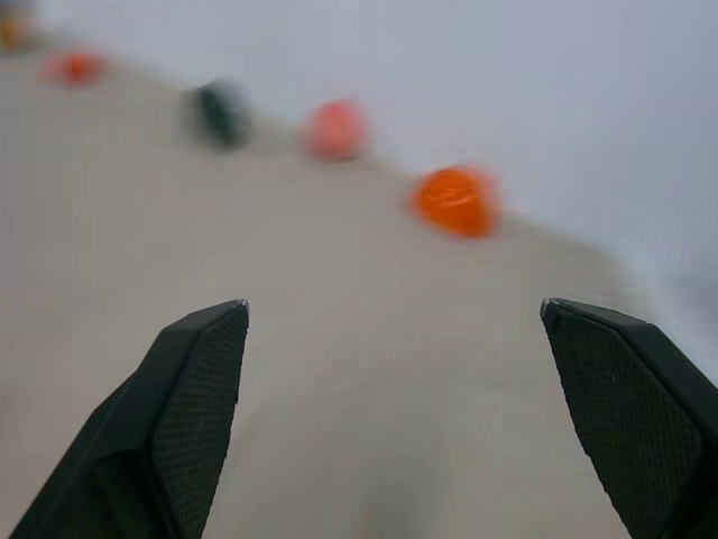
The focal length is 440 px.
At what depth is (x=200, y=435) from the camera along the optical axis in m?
0.073

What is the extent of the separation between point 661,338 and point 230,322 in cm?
7.7

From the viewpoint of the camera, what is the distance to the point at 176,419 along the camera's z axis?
0.065 meters

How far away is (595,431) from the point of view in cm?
8.2

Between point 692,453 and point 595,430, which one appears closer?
point 692,453

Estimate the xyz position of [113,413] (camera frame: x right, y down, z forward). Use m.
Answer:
(-0.033, 0.020, 0.062)

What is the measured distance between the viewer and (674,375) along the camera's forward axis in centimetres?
6.6

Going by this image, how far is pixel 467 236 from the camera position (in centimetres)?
50.5

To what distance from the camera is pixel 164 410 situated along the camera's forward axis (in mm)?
62

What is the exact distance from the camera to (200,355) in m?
0.075

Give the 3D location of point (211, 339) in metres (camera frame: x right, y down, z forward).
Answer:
(-0.026, 0.012, 0.080)

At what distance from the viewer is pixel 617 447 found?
0.248 feet

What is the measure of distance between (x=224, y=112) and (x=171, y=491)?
1.759 ft

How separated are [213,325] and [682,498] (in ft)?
0.253

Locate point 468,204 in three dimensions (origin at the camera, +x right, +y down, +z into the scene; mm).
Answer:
(127, -74, 509)

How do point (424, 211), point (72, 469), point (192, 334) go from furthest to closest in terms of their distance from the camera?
point (424, 211) > point (192, 334) > point (72, 469)

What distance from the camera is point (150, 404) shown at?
63mm

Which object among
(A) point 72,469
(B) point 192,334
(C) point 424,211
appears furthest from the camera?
(C) point 424,211

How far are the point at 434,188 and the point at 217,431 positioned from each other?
1.483ft

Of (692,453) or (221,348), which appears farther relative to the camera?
(221,348)
